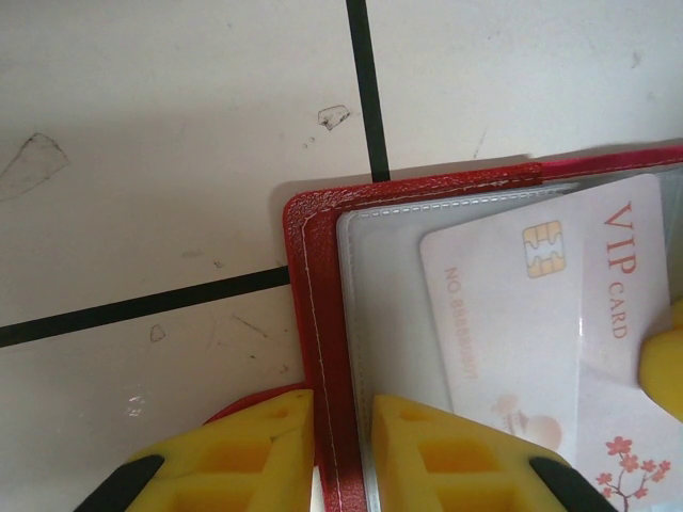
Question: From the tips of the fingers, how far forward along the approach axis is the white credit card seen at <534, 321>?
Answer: 9 mm.

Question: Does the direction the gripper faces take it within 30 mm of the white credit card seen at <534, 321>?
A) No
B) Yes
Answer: A

